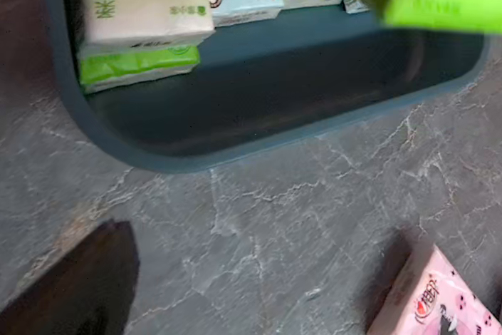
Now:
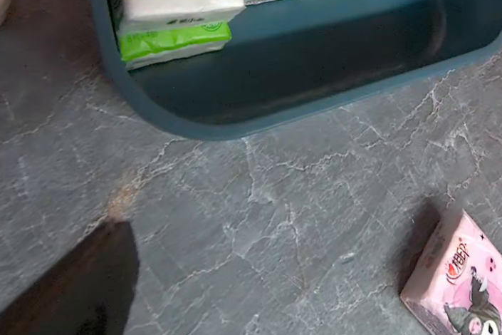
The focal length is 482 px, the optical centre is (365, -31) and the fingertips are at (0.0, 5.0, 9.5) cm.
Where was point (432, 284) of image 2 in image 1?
[400, 323]
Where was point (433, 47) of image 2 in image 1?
[409, 74]
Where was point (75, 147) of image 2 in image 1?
[27, 175]
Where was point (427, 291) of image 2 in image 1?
[394, 330]
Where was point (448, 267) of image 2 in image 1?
[417, 305]
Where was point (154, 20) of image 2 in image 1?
[116, 43]
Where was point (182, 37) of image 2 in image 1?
[147, 60]
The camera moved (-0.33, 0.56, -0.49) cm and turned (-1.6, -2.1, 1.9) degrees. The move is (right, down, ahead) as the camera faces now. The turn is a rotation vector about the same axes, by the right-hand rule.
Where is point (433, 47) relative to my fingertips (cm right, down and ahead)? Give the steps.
Match in image 1: (409, 74)
Lens distortion: small, but non-square pixels can throw off triangulation
Depth by eye ≈ 34.6 cm
Right of the camera ≈ 4.9 cm
Down from the camera ≈ 5.2 cm
Offset = (right, down, depth) - fingertips = (4.9, 5.2, 34.6) - (0.0, 5.0, 9.5) = (4.9, 0.2, 25.1) cm
Is that point where the fingertips would close? no
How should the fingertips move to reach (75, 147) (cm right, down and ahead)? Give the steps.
Match in image 1: (27, 175)
Lens distortion: small, but non-square pixels can throw off triangulation
Depth by eye ≈ 22.5 cm
Right of the camera ≈ -13.6 cm
Down from the camera ≈ 7.8 cm
Offset = (right, down, depth) - fingertips = (-13.6, 7.8, 22.5) - (0.0, 5.0, 9.5) = (-13.6, 2.8, 13.0) cm
Is that point where the fingertips would close? no
